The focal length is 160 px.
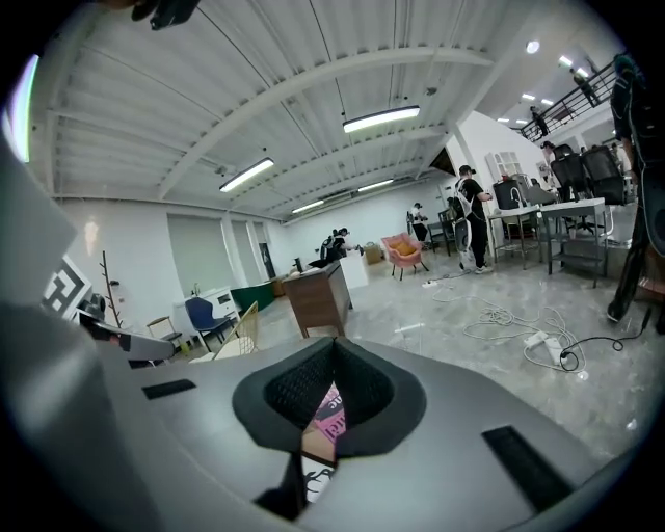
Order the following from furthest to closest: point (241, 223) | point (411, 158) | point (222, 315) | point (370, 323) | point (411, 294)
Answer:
point (241, 223), point (411, 158), point (222, 315), point (411, 294), point (370, 323)

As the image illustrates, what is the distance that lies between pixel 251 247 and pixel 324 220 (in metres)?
2.360

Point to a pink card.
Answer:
(328,420)

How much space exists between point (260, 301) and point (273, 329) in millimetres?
1347

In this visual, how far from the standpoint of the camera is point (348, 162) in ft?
10.345

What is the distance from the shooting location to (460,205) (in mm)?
1774

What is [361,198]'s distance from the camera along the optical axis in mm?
4498

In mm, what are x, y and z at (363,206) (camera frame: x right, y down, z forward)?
(907, -1768, 4575)

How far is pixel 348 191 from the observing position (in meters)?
4.400

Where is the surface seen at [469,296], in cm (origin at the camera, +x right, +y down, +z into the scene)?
(156.4, 37.7, 145.4)

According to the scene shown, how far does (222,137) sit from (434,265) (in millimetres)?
3922

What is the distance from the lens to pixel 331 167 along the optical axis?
3.236 m

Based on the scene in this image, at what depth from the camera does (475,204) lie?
1590mm

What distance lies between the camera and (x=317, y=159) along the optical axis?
2.694m

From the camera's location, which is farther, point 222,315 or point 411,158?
point 411,158

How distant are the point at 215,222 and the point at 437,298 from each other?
4641 mm

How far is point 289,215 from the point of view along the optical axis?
4.788 meters

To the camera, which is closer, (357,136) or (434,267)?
(357,136)
